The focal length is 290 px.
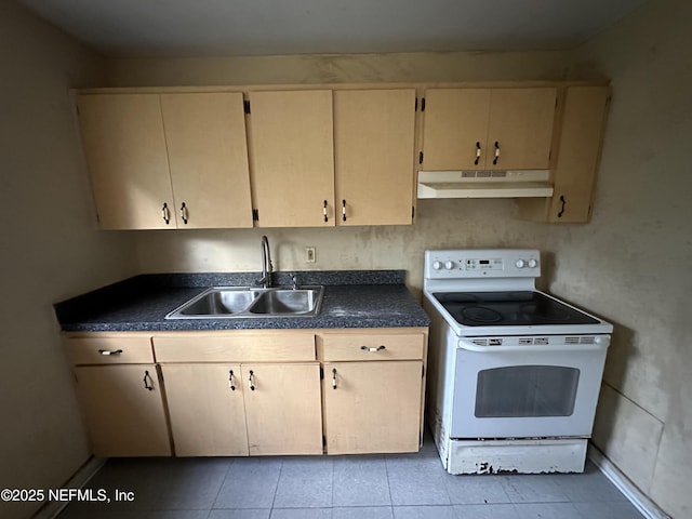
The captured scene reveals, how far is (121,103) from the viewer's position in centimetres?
158

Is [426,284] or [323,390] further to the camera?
[426,284]

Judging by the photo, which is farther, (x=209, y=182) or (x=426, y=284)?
(x=426, y=284)

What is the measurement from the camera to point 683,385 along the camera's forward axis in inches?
48.6

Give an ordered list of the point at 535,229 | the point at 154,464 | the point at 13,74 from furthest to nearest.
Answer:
the point at 535,229 → the point at 154,464 → the point at 13,74

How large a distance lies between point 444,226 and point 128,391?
7.04 feet

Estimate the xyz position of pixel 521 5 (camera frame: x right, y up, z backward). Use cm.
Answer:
(83, 120, -138)

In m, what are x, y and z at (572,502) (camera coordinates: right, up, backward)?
(1.14, -1.23, -1.47)

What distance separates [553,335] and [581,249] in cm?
68

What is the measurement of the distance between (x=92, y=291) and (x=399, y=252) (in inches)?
75.1

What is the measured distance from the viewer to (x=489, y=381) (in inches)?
59.7

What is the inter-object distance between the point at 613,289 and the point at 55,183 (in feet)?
9.75

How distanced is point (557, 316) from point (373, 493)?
4.48ft

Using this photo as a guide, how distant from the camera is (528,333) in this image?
1423 millimetres

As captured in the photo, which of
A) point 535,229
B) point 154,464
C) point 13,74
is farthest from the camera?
point 535,229

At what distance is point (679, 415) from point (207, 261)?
8.66 ft

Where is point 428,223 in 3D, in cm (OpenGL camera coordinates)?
(57, 25, -202)

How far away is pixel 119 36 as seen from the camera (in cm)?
159

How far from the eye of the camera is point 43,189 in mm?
1441

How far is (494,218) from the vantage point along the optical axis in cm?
202

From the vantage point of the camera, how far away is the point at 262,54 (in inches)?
71.0

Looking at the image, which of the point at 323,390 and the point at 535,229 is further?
the point at 535,229

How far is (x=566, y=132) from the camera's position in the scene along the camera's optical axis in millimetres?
1609
